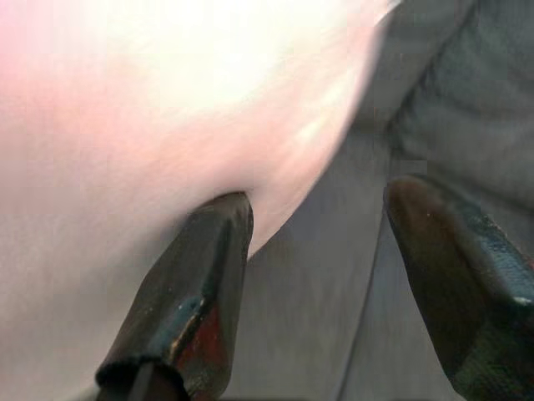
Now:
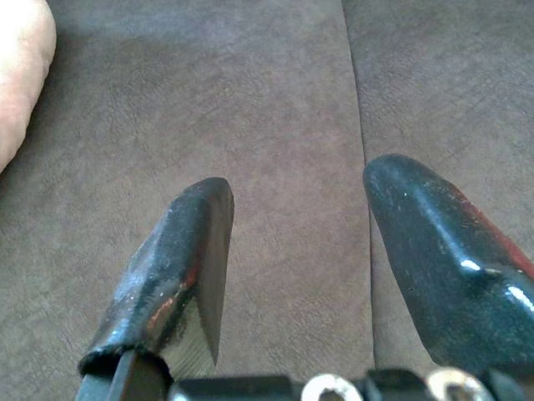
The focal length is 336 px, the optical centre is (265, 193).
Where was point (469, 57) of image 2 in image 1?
hidden
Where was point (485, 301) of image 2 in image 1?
on the gripper
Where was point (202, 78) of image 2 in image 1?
hidden
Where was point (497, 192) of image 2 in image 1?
out of view
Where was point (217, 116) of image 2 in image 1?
hidden
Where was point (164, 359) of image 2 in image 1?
on the gripper
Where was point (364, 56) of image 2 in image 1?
[373, 259]
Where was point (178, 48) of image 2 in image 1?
hidden
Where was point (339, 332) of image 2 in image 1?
out of view
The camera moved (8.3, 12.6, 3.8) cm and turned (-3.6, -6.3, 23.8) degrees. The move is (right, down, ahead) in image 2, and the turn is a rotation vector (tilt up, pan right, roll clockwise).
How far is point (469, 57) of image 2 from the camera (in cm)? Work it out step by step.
Same point in image 1: hidden, so can't triangulate
Depth: about 31.3 cm
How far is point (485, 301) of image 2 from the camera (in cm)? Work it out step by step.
Same point in image 1: it moves with the camera, so can't triangulate
Depth: about 5.5 cm
